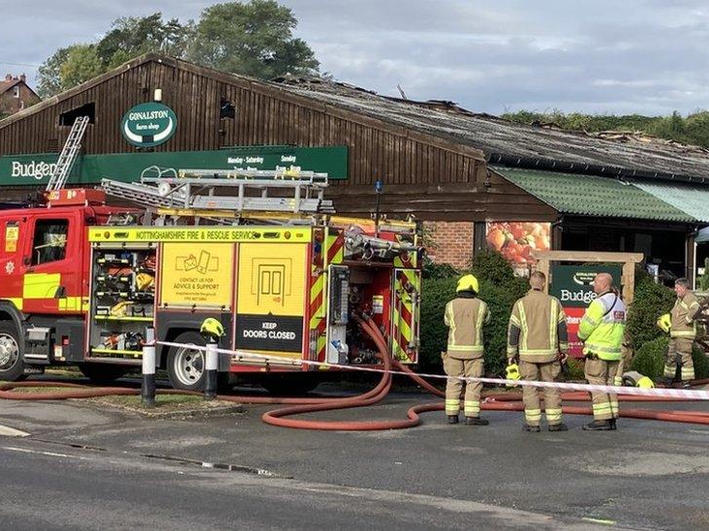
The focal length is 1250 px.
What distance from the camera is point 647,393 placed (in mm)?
11895

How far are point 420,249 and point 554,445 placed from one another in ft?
17.1

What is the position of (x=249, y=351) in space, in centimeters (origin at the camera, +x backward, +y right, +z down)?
(-1563, -131, 107)

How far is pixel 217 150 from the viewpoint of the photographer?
31.0 metres

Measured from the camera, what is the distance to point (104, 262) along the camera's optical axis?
1700 cm

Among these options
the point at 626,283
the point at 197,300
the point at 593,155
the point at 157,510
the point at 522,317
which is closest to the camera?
the point at 157,510

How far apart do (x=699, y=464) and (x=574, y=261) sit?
8.95 metres

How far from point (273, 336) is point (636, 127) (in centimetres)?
6390

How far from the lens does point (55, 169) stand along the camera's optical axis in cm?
3308

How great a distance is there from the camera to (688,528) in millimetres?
8251

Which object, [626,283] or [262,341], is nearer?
[262,341]

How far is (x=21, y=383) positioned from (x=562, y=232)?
12595 mm

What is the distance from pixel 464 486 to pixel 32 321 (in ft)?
31.2

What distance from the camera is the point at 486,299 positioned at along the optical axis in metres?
19.1

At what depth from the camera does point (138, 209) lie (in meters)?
17.7

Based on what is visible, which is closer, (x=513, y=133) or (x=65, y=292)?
(x=65, y=292)

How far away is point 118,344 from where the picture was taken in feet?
55.4

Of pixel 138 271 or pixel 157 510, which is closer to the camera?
pixel 157 510

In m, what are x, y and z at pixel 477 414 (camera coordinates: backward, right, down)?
(-13.72, 1.35, 1.64)

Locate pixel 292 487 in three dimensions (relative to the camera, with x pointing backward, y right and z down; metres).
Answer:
(-9.74, -0.48, 1.73)

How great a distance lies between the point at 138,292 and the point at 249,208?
6.12 feet

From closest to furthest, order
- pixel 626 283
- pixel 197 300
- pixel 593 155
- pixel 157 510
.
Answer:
pixel 157 510 → pixel 197 300 → pixel 626 283 → pixel 593 155

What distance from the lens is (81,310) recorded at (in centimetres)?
1716
